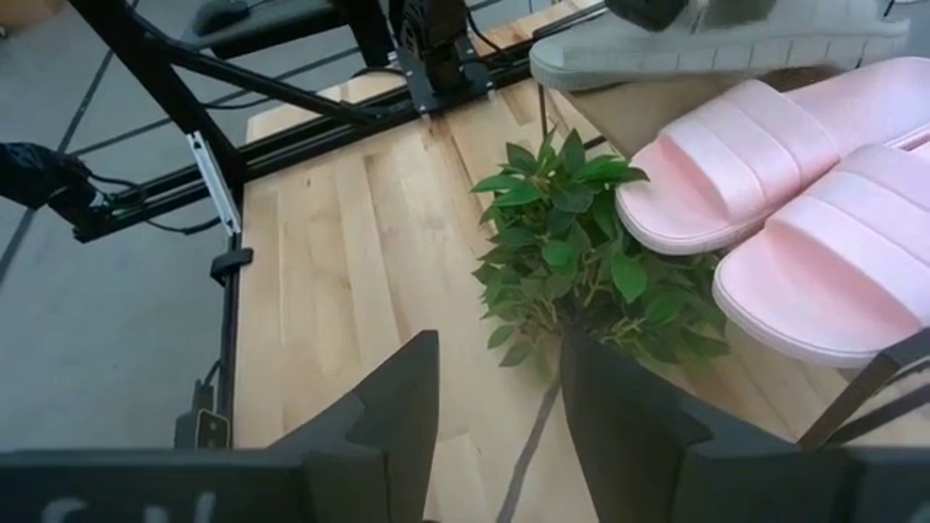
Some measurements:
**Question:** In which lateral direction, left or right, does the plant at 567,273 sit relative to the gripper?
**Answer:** Right.

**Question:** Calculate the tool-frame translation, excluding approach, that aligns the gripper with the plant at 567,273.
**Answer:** The gripper should go 2.7 inches to the right and 2.9 inches down.

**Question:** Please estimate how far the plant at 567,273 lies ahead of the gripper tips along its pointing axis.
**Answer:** 9.0 inches along the approach axis.

